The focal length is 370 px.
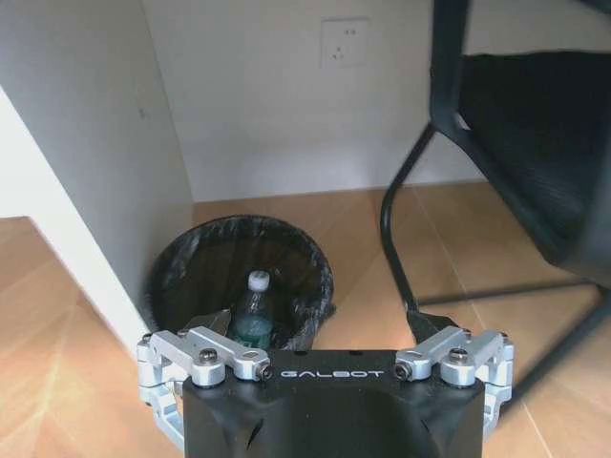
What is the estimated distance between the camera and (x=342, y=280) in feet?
2.893

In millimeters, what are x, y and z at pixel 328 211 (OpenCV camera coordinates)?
(76, -54, 1020)

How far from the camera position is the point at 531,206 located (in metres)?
0.429

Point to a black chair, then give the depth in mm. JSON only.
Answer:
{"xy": [516, 135], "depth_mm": 492}

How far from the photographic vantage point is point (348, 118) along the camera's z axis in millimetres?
915

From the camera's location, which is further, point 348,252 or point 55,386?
point 348,252

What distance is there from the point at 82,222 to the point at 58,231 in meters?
0.025

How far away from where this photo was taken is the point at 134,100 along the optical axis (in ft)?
1.859

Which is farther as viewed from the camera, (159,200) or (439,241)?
(439,241)

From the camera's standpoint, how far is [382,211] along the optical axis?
930mm

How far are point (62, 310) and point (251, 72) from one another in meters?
0.667

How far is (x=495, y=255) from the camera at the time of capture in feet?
3.077

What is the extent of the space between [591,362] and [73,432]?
1010 millimetres

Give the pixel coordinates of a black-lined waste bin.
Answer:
(239, 278)

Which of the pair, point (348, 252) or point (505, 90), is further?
point (348, 252)

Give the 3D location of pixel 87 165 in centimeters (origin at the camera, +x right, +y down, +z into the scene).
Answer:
(-22.1, -6.8, 38.4)

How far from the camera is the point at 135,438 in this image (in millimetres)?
664

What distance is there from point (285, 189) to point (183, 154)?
11.39 inches

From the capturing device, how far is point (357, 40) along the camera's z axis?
0.775 m
